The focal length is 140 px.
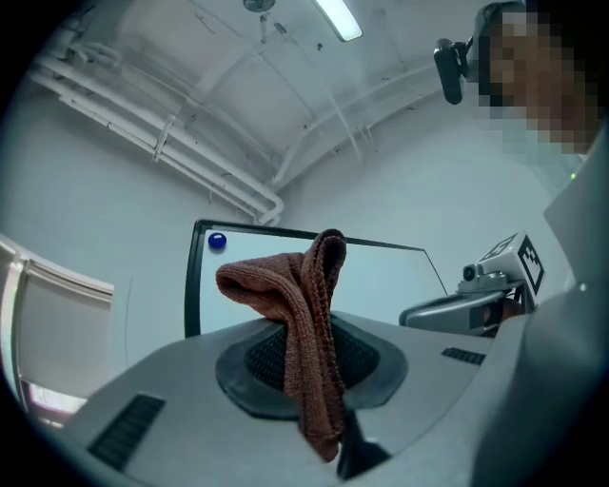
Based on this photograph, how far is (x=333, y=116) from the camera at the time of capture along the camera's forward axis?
1.500m

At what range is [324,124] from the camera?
1.572 meters

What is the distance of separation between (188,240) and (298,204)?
1.459 meters

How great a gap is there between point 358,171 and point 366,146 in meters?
0.461

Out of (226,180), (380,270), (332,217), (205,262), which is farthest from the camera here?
(332,217)

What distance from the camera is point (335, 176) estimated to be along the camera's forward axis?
1.822m

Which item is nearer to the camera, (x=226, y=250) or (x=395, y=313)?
(x=226, y=250)

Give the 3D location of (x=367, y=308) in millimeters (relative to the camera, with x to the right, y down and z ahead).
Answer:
(140, 152, 292)

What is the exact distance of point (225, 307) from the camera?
16.8 cm

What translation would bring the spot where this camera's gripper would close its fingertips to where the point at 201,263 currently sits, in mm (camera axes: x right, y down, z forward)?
(-159, -21, 70)

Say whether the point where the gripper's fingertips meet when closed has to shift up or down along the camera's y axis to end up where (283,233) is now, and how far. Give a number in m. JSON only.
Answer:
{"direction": "up", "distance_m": 0.070}

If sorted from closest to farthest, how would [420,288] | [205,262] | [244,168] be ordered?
1. [205,262]
2. [420,288]
3. [244,168]

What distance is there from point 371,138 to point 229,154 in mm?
1861

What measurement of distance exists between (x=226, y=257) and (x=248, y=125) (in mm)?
2037

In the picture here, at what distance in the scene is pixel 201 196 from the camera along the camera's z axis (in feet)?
3.995

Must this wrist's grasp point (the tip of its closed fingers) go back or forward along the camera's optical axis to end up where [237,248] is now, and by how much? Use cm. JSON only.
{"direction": "forward", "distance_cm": 11.4}

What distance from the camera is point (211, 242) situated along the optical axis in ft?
0.661

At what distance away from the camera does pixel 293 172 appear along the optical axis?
193.7 cm

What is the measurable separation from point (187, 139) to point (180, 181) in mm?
463

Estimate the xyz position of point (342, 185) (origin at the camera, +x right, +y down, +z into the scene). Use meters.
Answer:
(0.456, -0.698, 1.709)

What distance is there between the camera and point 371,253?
1.394 feet

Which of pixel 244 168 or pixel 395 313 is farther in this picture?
pixel 244 168

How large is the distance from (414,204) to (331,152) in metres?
1.434

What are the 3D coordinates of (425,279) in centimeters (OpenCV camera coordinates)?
(60.1, 19.0, 58.5)

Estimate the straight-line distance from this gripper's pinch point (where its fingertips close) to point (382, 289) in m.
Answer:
0.325

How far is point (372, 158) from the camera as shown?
61.85 inches

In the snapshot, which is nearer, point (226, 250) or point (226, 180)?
point (226, 250)
